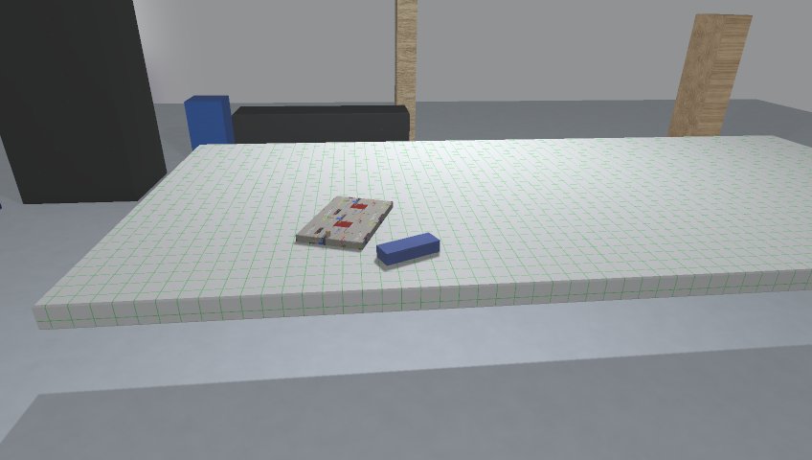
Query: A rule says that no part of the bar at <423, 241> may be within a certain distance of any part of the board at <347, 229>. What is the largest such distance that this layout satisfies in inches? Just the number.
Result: 1
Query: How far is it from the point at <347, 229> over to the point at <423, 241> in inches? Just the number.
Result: 4
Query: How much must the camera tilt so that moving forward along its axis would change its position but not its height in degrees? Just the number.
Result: 25
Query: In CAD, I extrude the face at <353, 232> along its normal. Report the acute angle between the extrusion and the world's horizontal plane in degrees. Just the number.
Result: 90
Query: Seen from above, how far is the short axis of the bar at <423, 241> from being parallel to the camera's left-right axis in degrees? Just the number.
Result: 59
